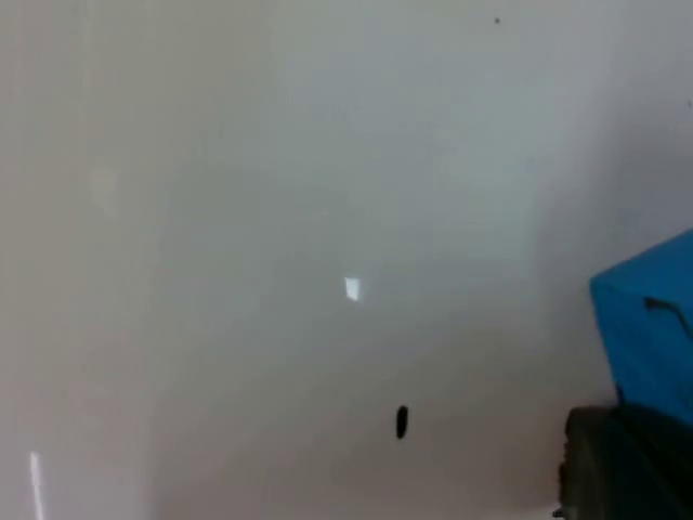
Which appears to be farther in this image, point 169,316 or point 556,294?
point 556,294

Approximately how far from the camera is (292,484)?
0.11 m

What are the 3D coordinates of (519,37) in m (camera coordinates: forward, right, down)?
(0.118, 0.030, -0.041)

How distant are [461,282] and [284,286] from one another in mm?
33

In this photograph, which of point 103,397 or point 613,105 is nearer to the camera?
point 103,397

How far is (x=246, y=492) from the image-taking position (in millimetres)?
110

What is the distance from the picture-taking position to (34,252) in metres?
0.10

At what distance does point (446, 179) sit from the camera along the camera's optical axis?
0.12 m

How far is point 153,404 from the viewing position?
104 mm

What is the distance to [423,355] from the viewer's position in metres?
0.12

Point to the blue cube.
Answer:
(650,342)

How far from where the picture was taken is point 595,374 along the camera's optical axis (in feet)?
0.42

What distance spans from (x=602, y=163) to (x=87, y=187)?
0.299 feet

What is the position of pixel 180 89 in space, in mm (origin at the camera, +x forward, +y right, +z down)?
(101, -26, -28)

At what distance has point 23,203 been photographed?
9.5cm

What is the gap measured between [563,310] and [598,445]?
0.03m

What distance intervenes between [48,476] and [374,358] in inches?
2.11
